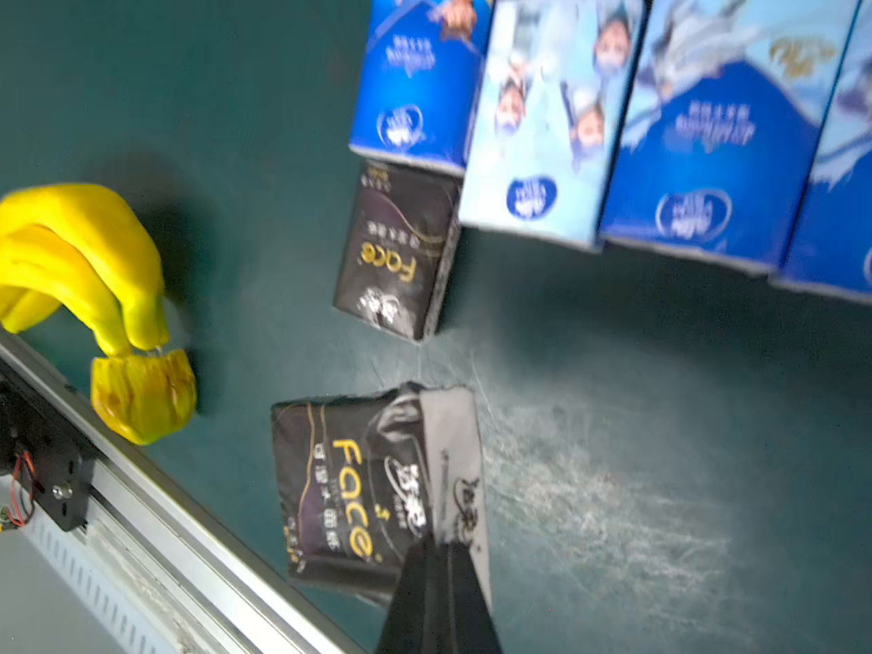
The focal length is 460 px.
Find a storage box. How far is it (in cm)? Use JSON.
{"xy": [552, 97], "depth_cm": 16.1}
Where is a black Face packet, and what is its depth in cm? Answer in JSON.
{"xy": [379, 461], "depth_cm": 10.0}
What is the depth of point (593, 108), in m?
0.15
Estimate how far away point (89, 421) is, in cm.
33.6
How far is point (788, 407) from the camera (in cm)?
15.8
